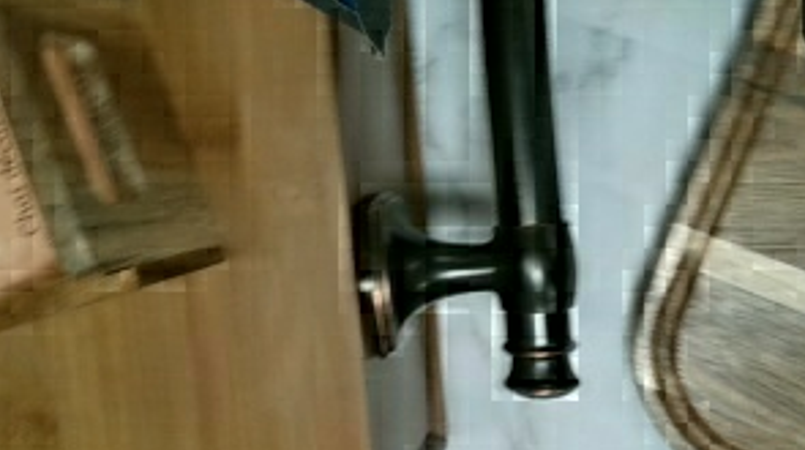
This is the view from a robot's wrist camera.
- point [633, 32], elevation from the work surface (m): 0.000
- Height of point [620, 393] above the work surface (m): 0.000
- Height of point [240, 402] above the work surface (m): 0.126
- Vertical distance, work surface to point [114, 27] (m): 0.141
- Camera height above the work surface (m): 0.341
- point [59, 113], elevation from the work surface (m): 0.176
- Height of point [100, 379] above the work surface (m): 0.126
